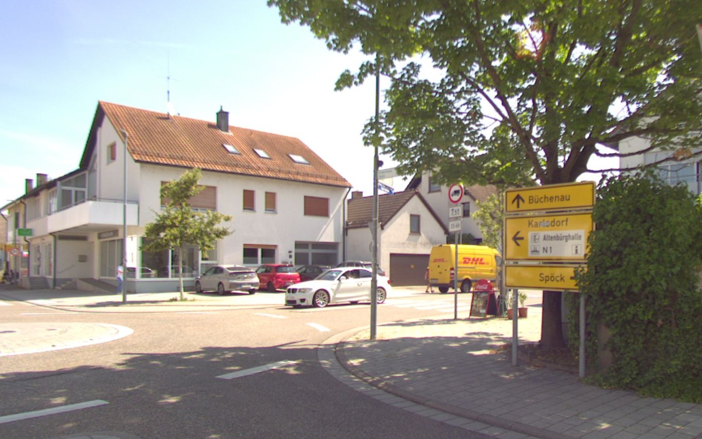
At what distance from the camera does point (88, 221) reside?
27.4 meters

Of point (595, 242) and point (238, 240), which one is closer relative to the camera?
point (595, 242)

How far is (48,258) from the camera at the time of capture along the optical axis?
4008 centimetres

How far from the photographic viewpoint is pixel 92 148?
119 ft

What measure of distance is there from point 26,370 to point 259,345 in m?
3.81

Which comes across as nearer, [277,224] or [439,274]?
[439,274]

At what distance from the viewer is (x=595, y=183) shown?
6.69 m

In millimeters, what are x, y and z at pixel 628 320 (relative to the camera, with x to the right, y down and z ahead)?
(3416, 1203, 6222)

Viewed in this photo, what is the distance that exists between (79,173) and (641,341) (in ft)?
126

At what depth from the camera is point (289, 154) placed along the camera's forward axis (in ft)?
126

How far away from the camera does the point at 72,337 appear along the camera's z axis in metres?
11.1

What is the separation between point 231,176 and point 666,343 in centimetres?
2741

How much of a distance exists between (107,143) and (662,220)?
110ft

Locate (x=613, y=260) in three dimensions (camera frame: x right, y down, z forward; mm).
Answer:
(3201, 482, 6209)

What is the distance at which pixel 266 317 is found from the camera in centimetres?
1664

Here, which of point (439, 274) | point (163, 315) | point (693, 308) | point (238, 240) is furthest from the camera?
point (238, 240)

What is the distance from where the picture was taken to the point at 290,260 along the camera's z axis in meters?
33.7

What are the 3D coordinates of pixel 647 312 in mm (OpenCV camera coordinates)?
(3595, 1088, 6105)

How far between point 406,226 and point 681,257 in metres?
29.0

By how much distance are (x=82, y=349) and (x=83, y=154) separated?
30.5m

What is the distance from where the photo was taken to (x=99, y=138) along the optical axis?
35490 millimetres

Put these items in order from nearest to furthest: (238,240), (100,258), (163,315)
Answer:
(163,315)
(238,240)
(100,258)
